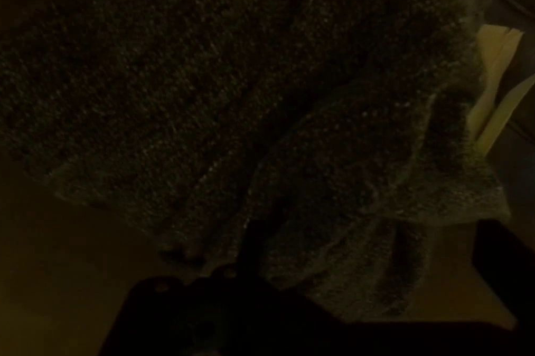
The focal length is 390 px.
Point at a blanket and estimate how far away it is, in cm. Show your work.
Position in the image: (212, 108)
Endpoints: (16, 156), (481, 156)
Apparent span = 481 − 16 = 465 px
True span ≈ 25.6 cm
Depth = focal length × true span ÷ apparent span = 390 × 25.6 ÷ 465 = 21.5 cm
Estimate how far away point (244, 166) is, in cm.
21.4
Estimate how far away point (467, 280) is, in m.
0.518
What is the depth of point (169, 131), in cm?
20.7
